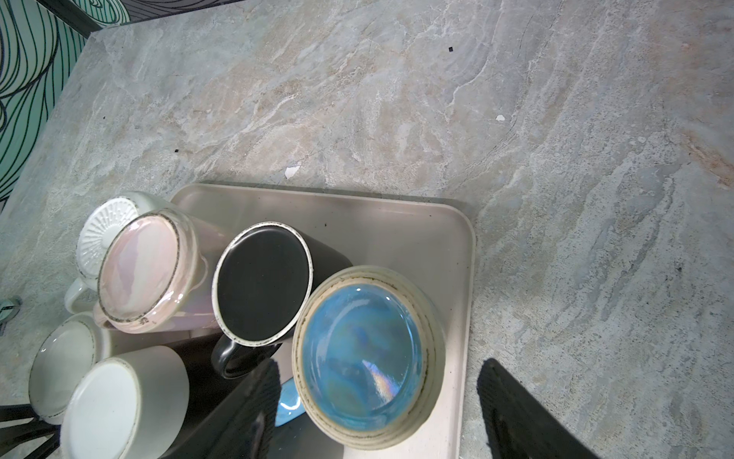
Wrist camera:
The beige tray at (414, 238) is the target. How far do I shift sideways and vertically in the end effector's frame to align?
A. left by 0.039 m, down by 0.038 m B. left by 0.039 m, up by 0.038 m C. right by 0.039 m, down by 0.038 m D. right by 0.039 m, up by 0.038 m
C
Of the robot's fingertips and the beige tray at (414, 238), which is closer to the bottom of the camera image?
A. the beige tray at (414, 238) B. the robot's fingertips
B
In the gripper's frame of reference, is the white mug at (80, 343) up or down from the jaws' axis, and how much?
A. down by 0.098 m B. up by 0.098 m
A
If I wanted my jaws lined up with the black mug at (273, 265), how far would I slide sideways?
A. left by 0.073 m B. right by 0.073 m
A
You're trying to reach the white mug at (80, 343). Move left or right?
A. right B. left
B
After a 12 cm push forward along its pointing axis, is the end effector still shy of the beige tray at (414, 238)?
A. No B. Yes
B
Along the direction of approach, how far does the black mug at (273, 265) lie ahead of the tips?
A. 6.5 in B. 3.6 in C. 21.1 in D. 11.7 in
B
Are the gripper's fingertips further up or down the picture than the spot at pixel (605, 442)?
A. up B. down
A
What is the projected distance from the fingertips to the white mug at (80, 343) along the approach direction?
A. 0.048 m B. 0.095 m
B
